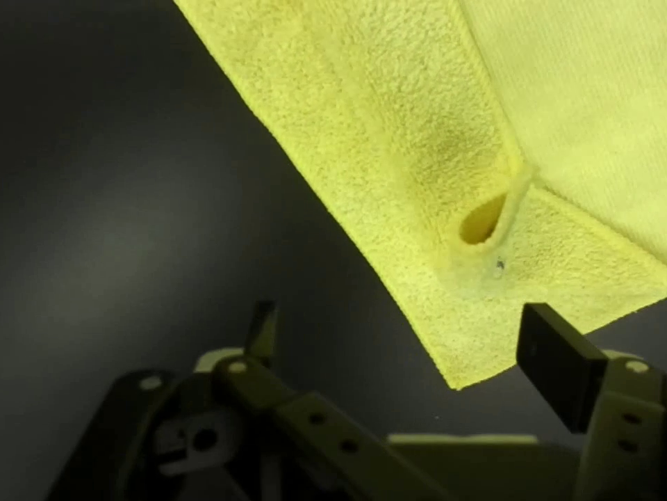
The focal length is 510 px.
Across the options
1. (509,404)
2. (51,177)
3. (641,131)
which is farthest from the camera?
(509,404)

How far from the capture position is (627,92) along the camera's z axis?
0.644ft

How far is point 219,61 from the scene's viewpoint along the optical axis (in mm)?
207

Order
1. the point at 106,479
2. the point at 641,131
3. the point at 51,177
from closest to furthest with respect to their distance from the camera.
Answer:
the point at 106,479 → the point at 641,131 → the point at 51,177

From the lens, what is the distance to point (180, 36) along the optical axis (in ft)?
0.67

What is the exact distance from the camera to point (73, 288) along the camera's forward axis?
0.26 m

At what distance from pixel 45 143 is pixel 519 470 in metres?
0.23

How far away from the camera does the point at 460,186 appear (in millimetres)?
218

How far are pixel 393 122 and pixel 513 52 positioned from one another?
0.165 feet

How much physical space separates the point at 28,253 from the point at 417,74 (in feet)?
0.67

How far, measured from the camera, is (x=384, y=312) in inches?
10.01

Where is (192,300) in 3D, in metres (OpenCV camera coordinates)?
(-0.072, 0.025, 0.255)

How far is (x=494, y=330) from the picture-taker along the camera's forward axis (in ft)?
0.81

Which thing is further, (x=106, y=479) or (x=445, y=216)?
(x=445, y=216)

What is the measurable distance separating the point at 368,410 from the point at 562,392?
152 millimetres

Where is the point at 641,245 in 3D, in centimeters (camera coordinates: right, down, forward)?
(12.9, -0.2, 22.1)

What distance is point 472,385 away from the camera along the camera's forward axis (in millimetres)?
267

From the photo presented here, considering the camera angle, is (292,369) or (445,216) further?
(292,369)

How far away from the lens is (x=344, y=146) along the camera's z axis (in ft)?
0.71

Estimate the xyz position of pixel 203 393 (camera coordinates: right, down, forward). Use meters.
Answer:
(-0.029, 0.032, 0.113)

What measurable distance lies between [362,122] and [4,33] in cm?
15.5

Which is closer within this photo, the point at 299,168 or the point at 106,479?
the point at 106,479

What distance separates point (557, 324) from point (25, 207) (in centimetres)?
23.4
